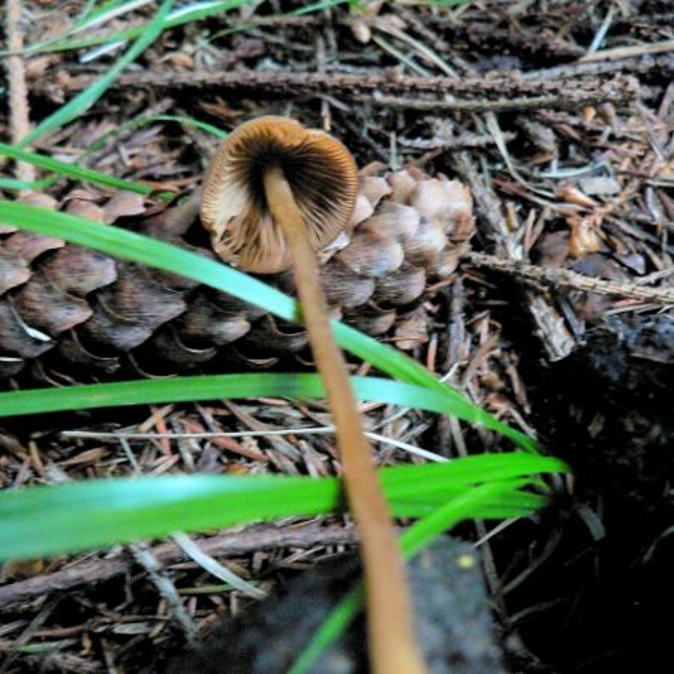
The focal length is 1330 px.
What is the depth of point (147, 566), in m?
0.243
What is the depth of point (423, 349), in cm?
28.5
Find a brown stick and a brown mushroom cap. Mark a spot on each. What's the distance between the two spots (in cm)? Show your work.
Brown stick: at (393, 89), depth: about 30.7 cm
Brown mushroom cap: at (247, 196), depth: about 28.1 cm
Difference in the image plane: about 4.2 cm
Depth difference = 30.7 - 28.1 = 2.6 cm
Total distance = sqrt(difference in the image plane^2 + depth difference^2) = sqrt(4.2^2 + 2.6^2) = 4.9 cm
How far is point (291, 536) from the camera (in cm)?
24.4
